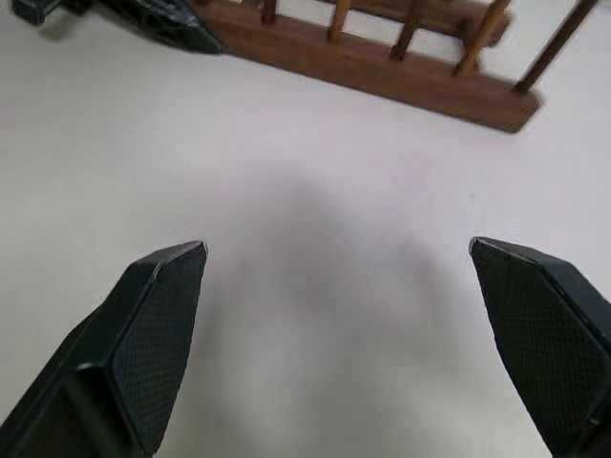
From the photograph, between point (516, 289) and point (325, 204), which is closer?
point (516, 289)

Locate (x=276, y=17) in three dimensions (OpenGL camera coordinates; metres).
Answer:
(-0.013, 0.117, -0.208)

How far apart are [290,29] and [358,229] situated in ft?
0.395

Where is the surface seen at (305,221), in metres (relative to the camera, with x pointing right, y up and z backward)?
(0.002, 0.003, -0.158)

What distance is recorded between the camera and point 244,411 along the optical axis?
111mm

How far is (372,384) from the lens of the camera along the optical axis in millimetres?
121

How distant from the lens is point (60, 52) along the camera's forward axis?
19.5 cm

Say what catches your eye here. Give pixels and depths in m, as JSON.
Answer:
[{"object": "rack", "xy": [382, 67], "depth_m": 0.199}]

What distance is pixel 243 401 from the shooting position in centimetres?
11.3

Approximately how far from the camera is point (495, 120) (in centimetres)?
21.0

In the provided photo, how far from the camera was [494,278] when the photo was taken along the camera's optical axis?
0.295ft

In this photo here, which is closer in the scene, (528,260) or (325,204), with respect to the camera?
(528,260)

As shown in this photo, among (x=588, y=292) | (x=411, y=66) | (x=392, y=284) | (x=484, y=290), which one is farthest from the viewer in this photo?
(x=411, y=66)

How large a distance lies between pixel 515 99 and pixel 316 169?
0.117m

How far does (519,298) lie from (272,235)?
93 millimetres

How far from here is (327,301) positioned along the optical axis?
0.451 feet

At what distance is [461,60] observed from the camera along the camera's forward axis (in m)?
0.199

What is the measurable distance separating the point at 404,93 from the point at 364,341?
0.143 meters
